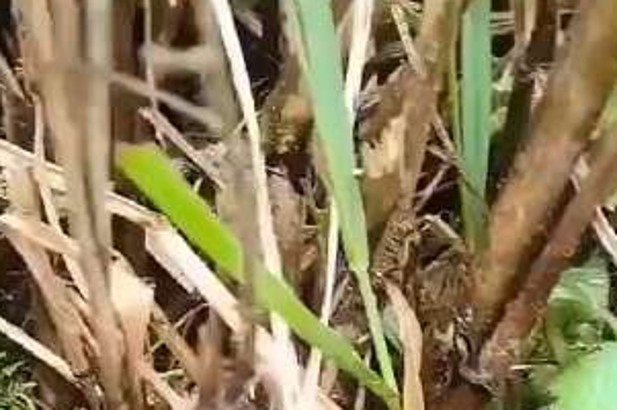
* **camera proximity the surface at x=85, y=201 vs the surface at x=62, y=314:** surface at x=85, y=201
* **the green leaflet @ x=232, y=257 depth (from camera) (metres):** 0.465
* **Distance (the surface at x=456, y=91, the green leaflet @ x=232, y=257) (metres):** 0.067
* **estimated depth of the surface at x=456, y=91 (metres):** 0.499
* **the surface at x=488, y=392 depth estimate (metres):** 0.517
* **d(the surface at x=62, y=314, the surface at x=488, y=392) (metres):** 0.090
